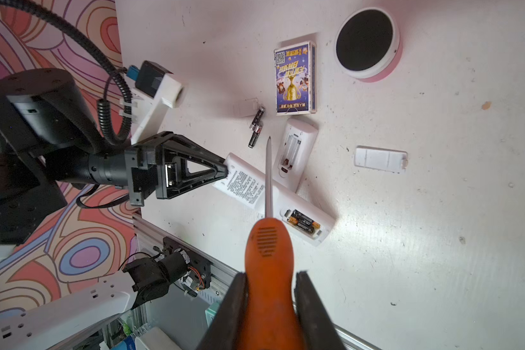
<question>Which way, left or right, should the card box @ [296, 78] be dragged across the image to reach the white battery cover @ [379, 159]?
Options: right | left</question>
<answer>right</answer>
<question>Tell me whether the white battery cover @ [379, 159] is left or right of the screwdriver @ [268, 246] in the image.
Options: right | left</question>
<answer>right</answer>
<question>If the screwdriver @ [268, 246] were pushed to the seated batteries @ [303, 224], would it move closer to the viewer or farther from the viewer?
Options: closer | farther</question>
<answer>farther</answer>
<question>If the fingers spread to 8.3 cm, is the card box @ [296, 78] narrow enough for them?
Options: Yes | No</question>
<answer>Yes</answer>
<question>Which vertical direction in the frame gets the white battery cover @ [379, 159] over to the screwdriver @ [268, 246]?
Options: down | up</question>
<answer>down</answer>
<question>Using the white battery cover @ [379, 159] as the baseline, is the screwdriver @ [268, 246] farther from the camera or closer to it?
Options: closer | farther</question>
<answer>closer</answer>
